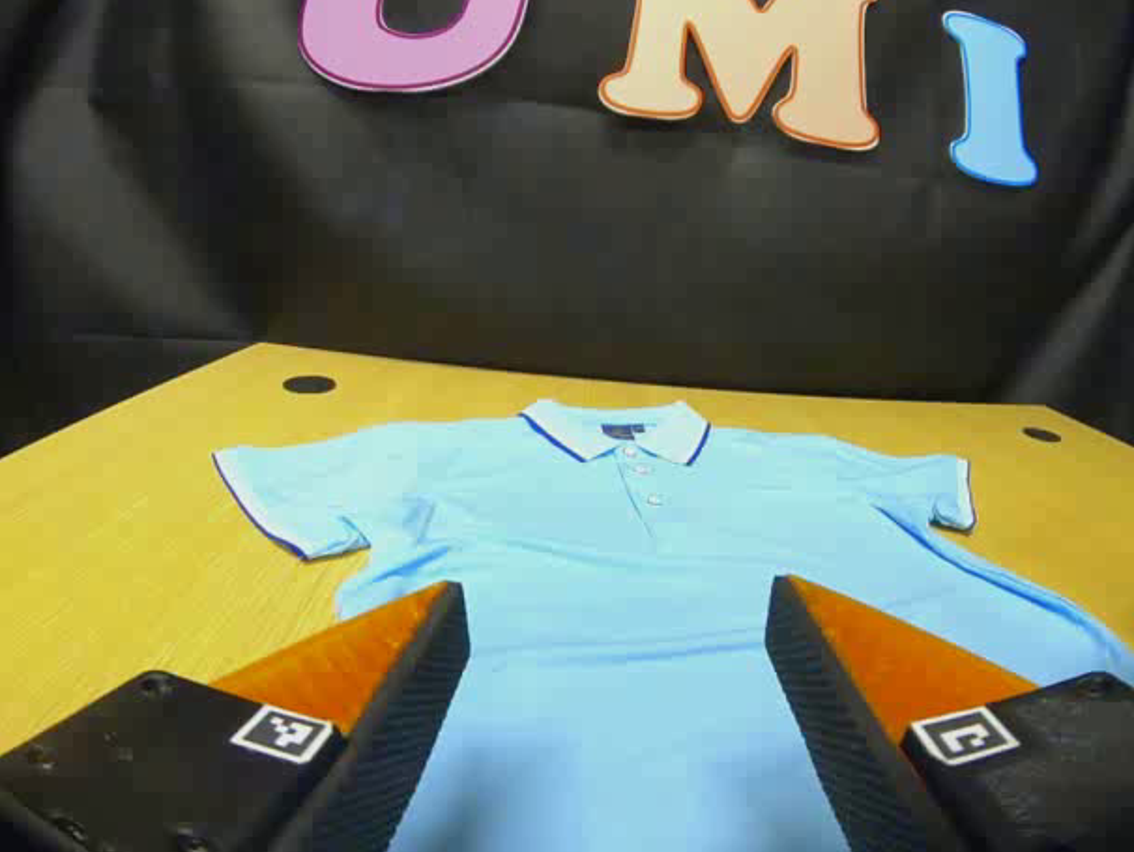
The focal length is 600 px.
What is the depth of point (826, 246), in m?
0.66
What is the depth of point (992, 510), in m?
0.38
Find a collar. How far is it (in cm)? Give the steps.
Pixel: (564, 424)
Opposite edges: (537, 431), (708, 433)
Span in the image = sqrt((708 - 537)^2 + (433 - 431)^2) = 171 px
Physical span: about 14.7 cm
Depth = focal length * physical span / span in the image = 600 * 14.7 / 171 = 51.6 cm
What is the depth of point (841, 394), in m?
0.71
